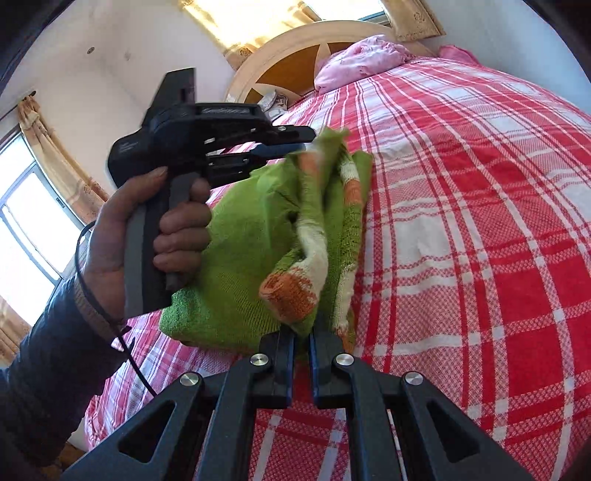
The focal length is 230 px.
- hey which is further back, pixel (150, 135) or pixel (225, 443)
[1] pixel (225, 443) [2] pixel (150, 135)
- [2] pixel (150, 135)
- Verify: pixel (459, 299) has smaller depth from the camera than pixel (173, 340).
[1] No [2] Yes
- [2] Yes
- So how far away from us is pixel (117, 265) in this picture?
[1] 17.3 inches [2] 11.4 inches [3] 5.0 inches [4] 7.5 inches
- [3] 5.0 inches
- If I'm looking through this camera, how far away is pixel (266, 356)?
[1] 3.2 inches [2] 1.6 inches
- [1] 3.2 inches
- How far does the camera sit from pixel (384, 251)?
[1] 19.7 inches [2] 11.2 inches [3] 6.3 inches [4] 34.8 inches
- [3] 6.3 inches
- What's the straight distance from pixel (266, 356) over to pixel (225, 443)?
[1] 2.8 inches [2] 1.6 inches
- [2] 1.6 inches
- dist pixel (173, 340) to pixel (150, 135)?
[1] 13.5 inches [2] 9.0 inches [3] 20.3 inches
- [2] 9.0 inches
